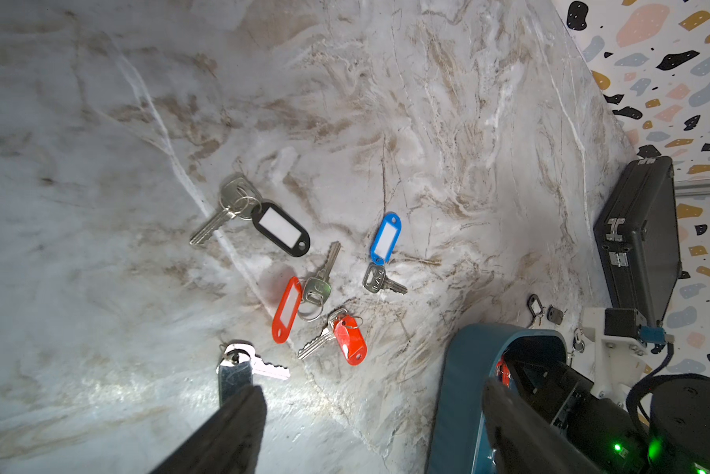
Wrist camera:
The gripper's remaining advance to be level with the silver key at pixel [377, 282] is 147 mm.
Measured sideways from the fingers, the position of the blue tag at pixel [387, 236] is 12 mm to the right.
The black tag at pixel [274, 222] sits 141 mm from the gripper's fingertips.
